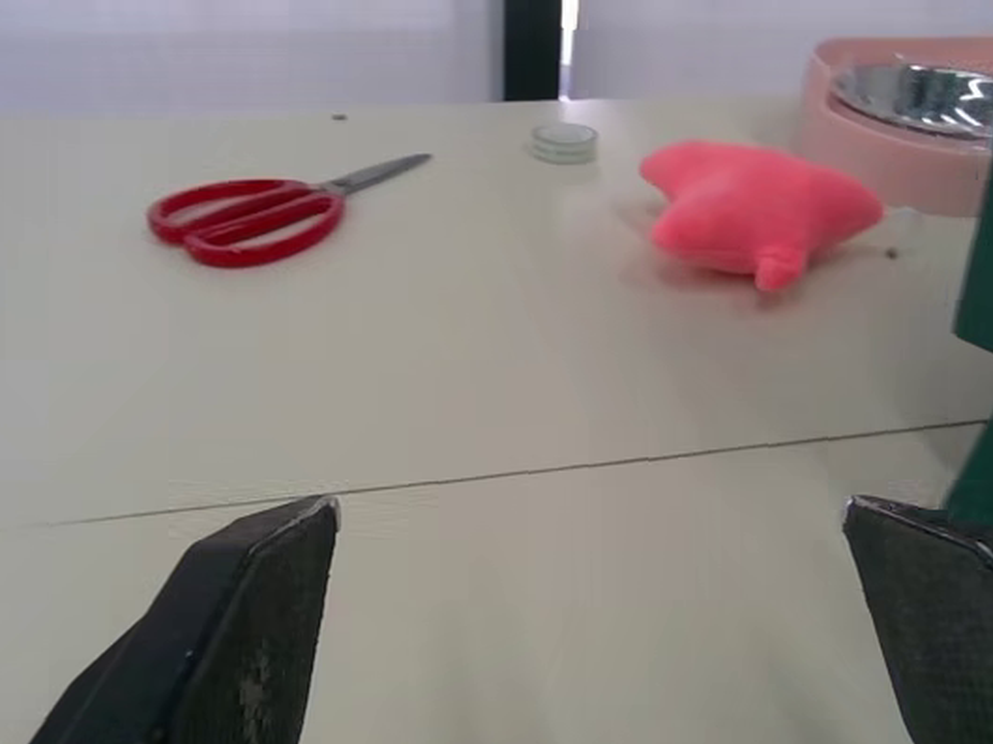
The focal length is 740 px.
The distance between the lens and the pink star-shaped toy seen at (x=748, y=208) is 32 centimetres.
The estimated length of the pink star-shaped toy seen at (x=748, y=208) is 10 centimetres.
